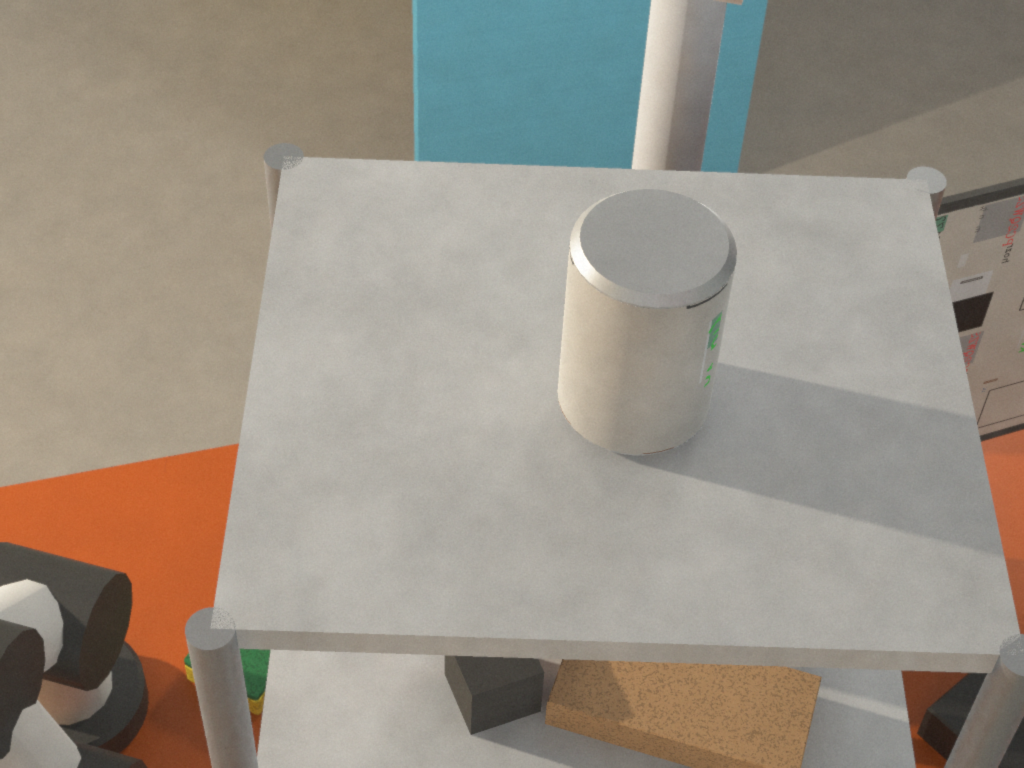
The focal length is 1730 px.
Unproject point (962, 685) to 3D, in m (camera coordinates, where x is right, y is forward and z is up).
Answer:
(0.363, 1.391, -0.243)

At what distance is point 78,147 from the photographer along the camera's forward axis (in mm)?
3161

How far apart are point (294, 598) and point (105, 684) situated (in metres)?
0.649

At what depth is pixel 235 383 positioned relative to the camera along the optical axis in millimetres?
2803

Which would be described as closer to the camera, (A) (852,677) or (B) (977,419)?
(A) (852,677)

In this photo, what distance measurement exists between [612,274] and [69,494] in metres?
0.918

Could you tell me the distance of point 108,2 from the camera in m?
3.444

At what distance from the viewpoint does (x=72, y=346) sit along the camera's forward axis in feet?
9.328

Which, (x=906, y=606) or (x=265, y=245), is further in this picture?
(x=265, y=245)

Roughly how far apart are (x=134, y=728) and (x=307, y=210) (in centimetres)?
60.9

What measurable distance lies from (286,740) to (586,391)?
0.281 m

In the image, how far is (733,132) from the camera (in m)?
3.057

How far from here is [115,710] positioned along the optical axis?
1.360 metres

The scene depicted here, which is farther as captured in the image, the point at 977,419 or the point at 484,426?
the point at 977,419

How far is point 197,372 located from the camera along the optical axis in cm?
281.5

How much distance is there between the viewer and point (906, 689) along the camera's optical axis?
143.7 centimetres

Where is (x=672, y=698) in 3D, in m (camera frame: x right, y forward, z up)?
(0.087, 0.932, -0.170)
